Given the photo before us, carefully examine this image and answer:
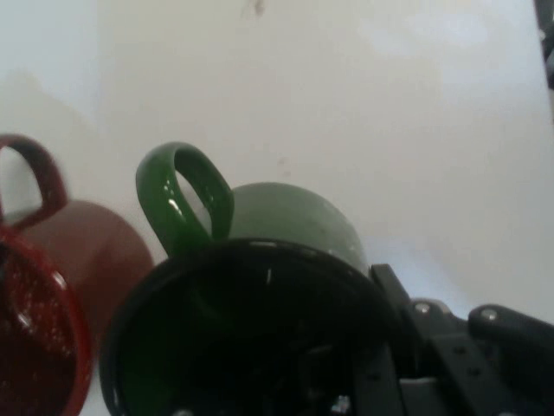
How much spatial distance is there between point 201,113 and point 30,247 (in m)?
0.108

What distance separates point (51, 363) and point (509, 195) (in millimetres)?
243

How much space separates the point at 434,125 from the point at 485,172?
1.33 inches

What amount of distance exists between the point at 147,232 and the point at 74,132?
6.4 cm

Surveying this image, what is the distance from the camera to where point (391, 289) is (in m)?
0.156

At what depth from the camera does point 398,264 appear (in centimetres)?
26.5

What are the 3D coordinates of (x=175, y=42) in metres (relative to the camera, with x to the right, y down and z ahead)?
(-0.051, -0.082, 0.262)

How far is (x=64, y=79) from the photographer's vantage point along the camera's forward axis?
0.890ft

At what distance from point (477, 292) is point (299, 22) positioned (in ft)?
0.522

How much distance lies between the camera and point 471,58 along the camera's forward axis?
0.815ft

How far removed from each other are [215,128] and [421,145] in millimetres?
103

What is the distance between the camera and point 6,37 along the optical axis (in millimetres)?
272

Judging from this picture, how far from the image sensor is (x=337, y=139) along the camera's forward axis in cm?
26.1

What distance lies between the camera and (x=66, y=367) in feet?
0.879

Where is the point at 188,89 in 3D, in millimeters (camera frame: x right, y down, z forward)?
(-45, -59, 263)

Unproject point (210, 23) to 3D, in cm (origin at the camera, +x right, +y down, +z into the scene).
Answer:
(-3.3, -9.0, 25.9)

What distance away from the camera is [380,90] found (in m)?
0.255

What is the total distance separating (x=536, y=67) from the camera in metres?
0.246
